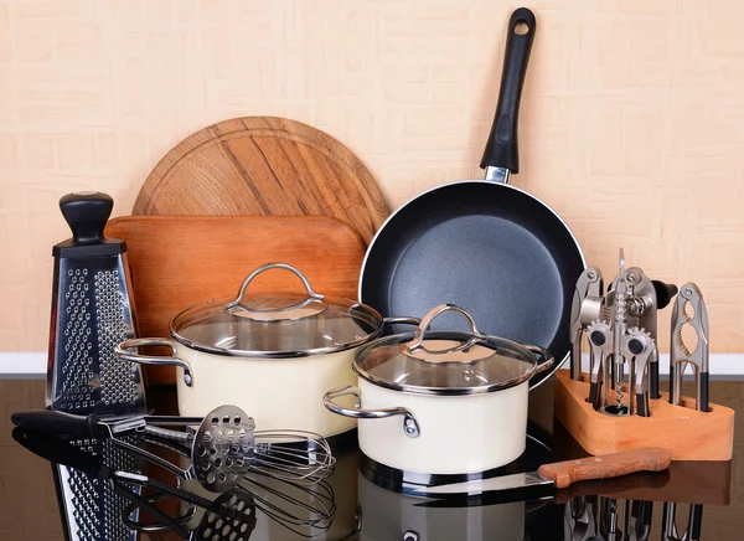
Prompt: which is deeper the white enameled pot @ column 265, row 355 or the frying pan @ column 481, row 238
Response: the frying pan

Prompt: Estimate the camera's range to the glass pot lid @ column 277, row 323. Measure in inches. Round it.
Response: around 53 in

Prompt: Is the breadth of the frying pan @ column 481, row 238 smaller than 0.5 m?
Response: yes

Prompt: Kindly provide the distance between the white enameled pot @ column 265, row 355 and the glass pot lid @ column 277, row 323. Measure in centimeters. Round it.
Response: around 6 cm

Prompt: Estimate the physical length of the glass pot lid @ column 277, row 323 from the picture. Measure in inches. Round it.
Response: around 8 in

